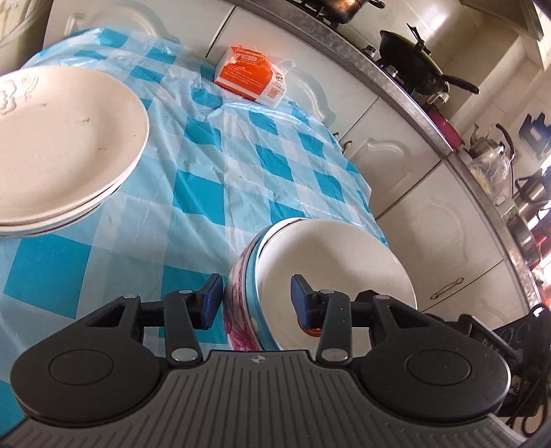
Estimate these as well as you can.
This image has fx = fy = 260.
**how much further back is the spot at column 443, row 169 compared to the spot at column 163, row 93**
39.9 cm

**The spot at column 416, row 115 or the spot at pixel column 214, row 193, which one's closer?**
the spot at pixel column 214, row 193

**What's the camera depth reading for the spot at column 157, row 20?**
32.5 cm

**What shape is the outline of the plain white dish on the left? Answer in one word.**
Round

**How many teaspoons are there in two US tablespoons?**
Six teaspoons

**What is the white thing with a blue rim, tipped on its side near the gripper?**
It looks like a white bowl or cup with a blue rim.

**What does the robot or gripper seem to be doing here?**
It seems to be picking up or moving dishes on a covered table in a kitchen.

